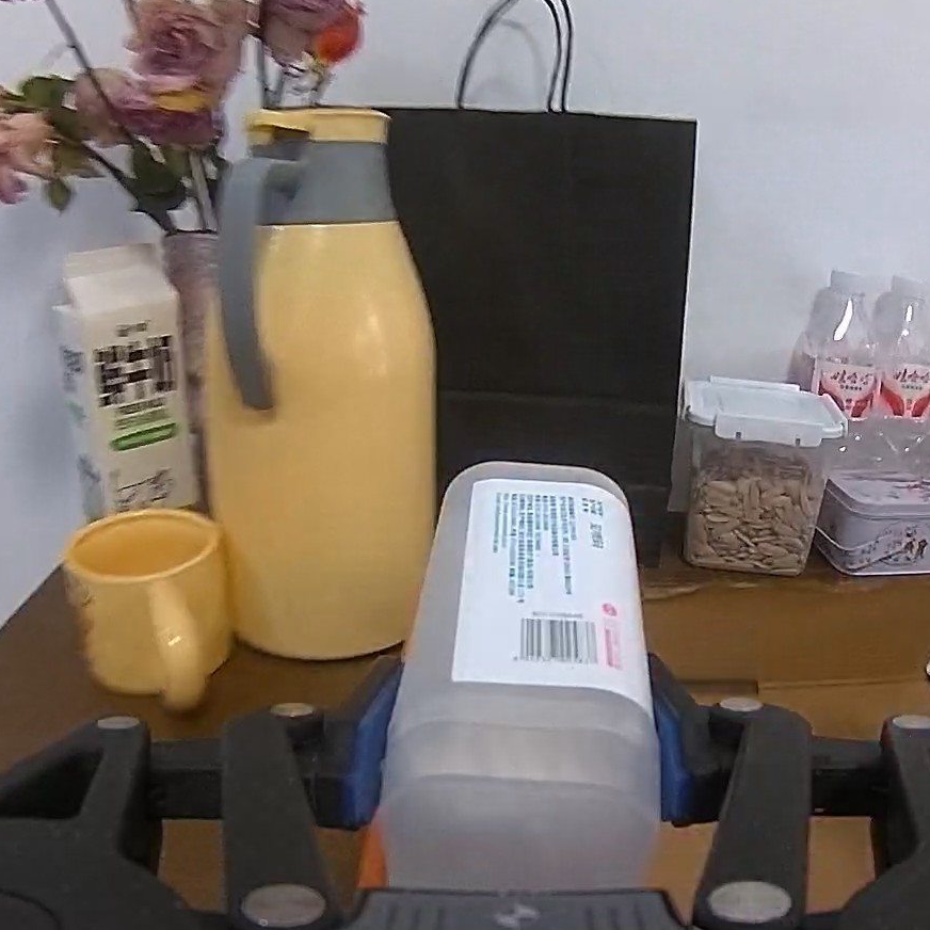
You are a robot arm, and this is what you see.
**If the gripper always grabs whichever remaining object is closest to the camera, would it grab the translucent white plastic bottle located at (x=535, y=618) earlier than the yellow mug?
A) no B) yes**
B)

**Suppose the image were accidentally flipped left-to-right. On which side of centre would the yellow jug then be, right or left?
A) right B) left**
A)

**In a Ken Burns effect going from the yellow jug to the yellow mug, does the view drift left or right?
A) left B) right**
A)

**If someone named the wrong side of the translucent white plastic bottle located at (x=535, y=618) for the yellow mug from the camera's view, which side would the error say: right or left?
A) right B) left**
A)

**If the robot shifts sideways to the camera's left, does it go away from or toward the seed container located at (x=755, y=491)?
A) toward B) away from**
B)

